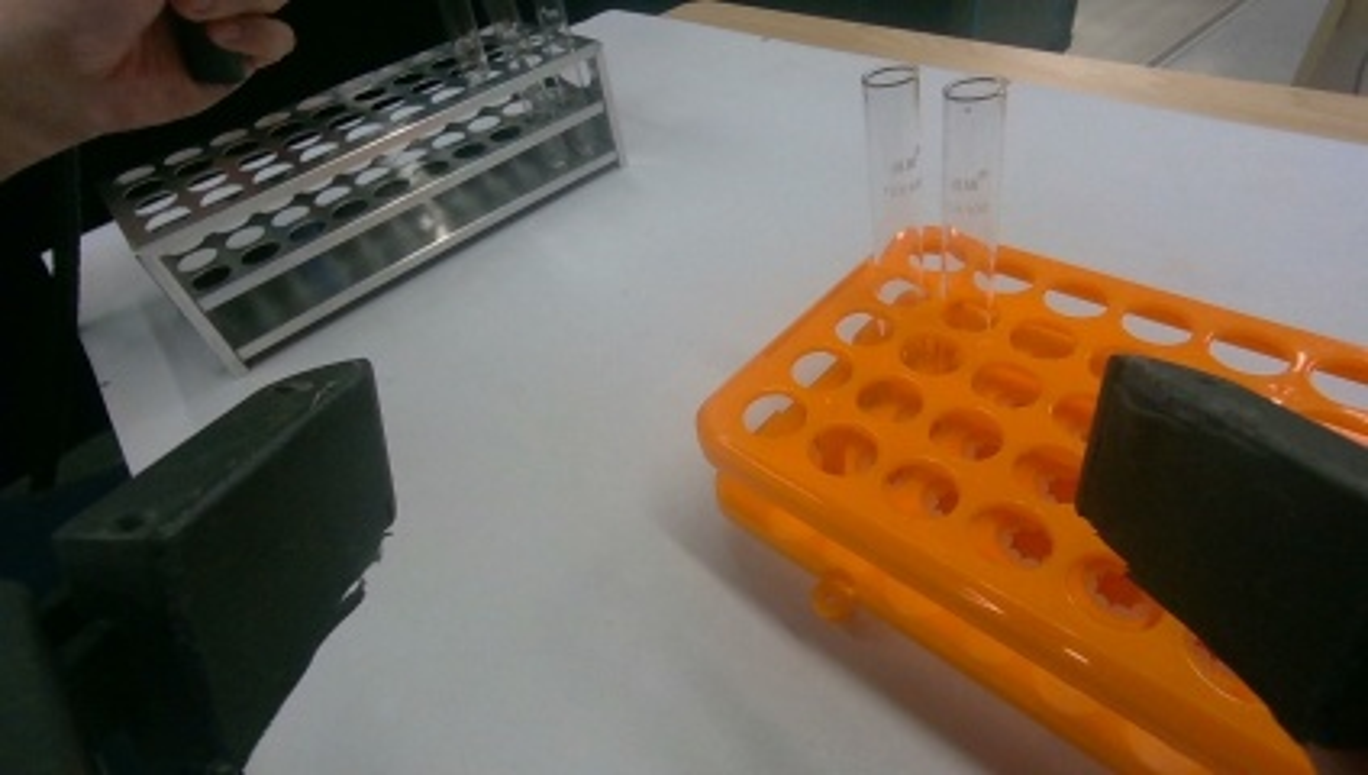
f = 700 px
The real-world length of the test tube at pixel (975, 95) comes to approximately 7.2 centimetres.
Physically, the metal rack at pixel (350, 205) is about 24.1 centimetres in length.
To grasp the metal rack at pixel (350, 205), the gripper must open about 10.9 centimetres.
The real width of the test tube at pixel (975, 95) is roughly 1.4 centimetres.
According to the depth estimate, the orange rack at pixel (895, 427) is 18.6 centimetres from the camera.
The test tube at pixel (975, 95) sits 17.3 centimetres from the camera.
